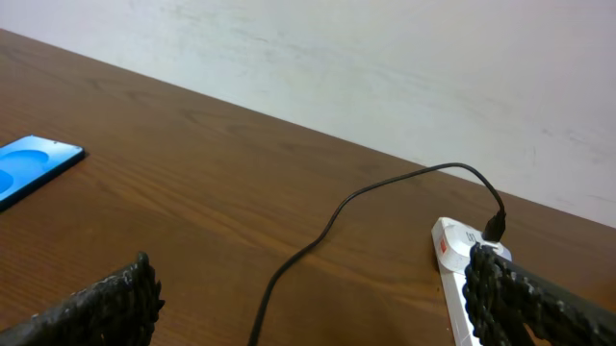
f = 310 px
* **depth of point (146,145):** 442 mm
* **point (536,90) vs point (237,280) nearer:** Point (237,280)
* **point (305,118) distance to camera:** 624 mm
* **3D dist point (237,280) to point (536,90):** 552 mm
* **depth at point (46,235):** 280 mm
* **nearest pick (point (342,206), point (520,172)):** Point (342,206)
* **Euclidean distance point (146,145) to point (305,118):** 298 mm
